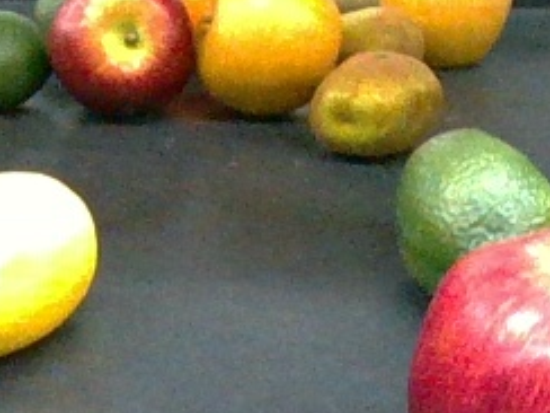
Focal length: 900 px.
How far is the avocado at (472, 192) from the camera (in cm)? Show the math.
Physical size ~ 5.1 cm
Opposite edges: (397, 232), (531, 162)
Apparent size = sqrt((531 - 397)**2 + (232 - 162)**2) = 151 px
Depth = focal length * physical size / apparent size = 900 * 5.1 / 151 = 30.4 cm
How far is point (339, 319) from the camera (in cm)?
32.8
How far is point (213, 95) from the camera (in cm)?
54.2
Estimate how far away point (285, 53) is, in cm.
49.4
